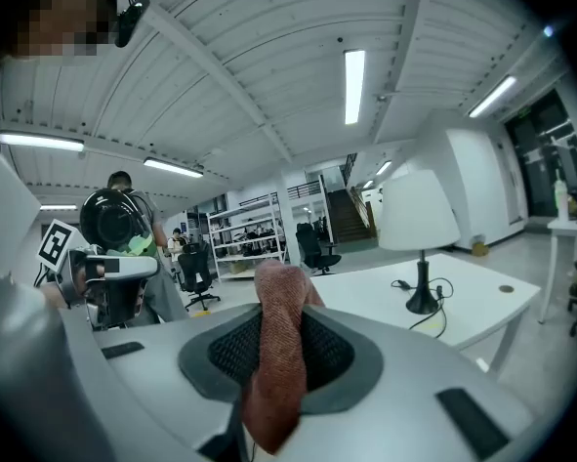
Report the depth value at the point at (241, 101).
Answer:
1.41 meters
What's the z-distance of the lamp located at (419, 221) from the camera?
Answer:
0.27 meters
Tell me: the point at (335, 256) or the point at (197, 198), which is nearer the camera?
Answer:
the point at (335, 256)
please estimate depth for the point at (328, 265)
Answer:
2.37 meters
Find which of the point at (247, 298) and the point at (197, 202) lies farther from the camera.
Answer:
the point at (197, 202)
From this vantage point, how far off is the point at (267, 150)?
Answer:
3.07 meters
Roughly how far is the lamp located at (419, 221) from the point at (328, 265) in the actual scene?
Answer:
2.22 meters
distance from the point at (247, 298) to the point at (197, 198)?
Answer:
3.73 meters
